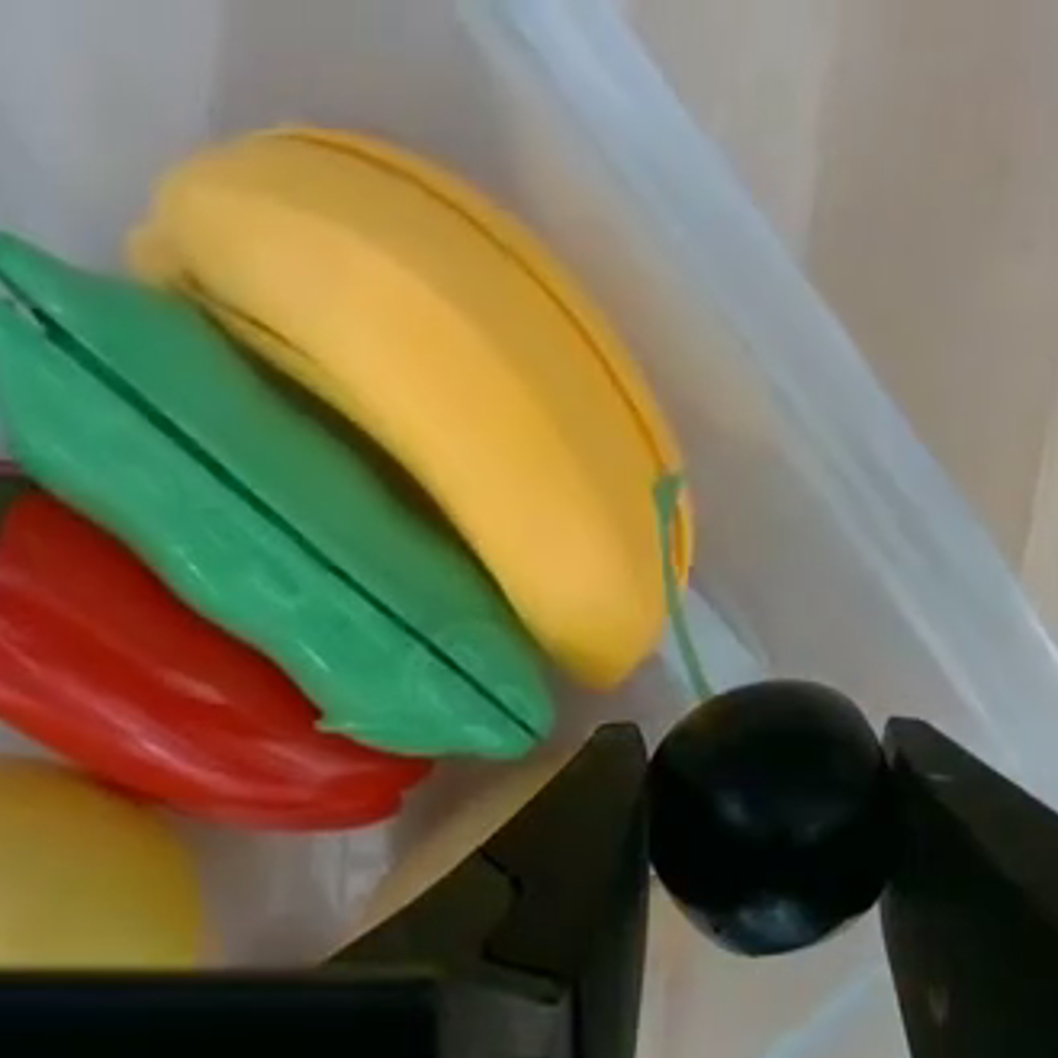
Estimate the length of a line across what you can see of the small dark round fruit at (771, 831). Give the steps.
Real size ≈ 2.4 cm
Endpoints: (765, 683), (777, 953)
Size in the image = sqrt((777 - 765)^2 + (953 - 683)^2) = 270 px
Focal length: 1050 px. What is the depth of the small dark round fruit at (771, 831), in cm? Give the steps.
Depth = focal length * real size / size in the image = 1050 * 2.4 / 270 = 9.3 cm
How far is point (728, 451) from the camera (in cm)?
17.5
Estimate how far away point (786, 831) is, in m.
0.091
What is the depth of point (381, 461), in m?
0.146
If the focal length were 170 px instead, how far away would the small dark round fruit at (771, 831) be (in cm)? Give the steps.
Depth = focal length * real size / size in the image = 170 * 2.4 / 270 = 1.5 cm
